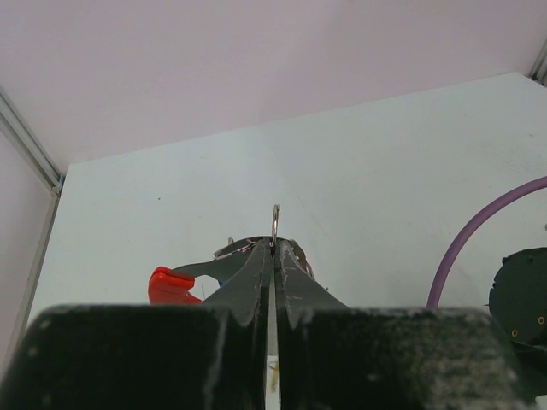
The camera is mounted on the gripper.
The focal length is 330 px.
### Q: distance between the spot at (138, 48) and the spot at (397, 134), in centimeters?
Approx. 52.7 cm

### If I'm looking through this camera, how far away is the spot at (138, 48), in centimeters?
Approx. 58.7 cm

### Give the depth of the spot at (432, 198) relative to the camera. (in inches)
Approx. 22.4 in

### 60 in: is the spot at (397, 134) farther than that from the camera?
No

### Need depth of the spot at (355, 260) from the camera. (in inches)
Approx. 19.5 in

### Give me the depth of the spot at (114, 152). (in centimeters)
Approx. 71.4 cm

